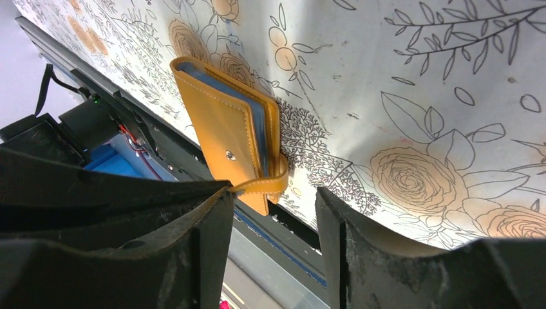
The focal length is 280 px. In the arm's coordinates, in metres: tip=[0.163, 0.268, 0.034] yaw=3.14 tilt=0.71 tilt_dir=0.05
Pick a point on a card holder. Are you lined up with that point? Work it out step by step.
Card holder: pixel (234, 114)
Spot straight below the gripper: (307, 158)
Offset right in the picture: about -0.036 m
Offset up in the picture: about 0.028 m
Picture right, in the arm's axes = (cos(yaw), sin(yaw)) = (cos(3.14), sin(3.14)) = (-1.000, 0.002)
Picture up, in the arm's axes = (-sin(yaw), cos(yaw)) = (-0.002, -1.000)
Move = offset right * picture right + offset up * picture up = -0.036 * (-1.000, 0.002) + 0.028 * (-0.002, -1.000) = (0.036, -0.028) m
Target = tip + move = (0.163, 0.268) + (0.036, -0.028) = (0.199, 0.240) m
Distance to move = sqrt(0.036^2 + (-0.028)^2) = 0.046 m
Lined up (within 0.02 m)? 0.046 >= 0.02, so no
